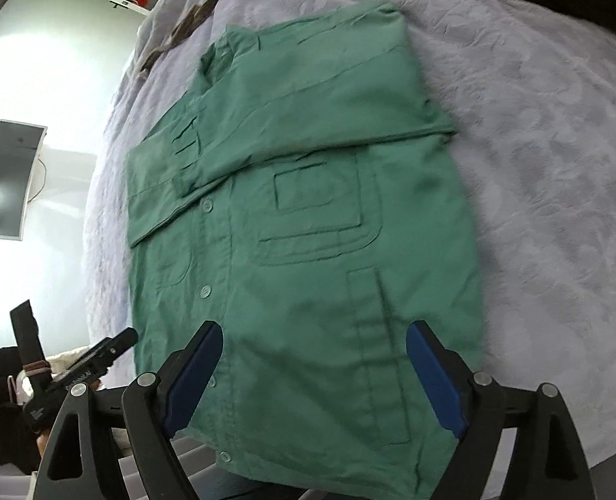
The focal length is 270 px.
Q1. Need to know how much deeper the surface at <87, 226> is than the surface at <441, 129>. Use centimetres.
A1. 51.3 cm

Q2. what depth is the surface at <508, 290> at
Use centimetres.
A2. 14.6 cm

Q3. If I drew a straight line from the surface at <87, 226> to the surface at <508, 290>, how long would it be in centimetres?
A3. 107.2 cm

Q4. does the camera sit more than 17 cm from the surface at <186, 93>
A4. yes

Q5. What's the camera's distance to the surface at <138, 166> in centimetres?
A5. 43.7 cm

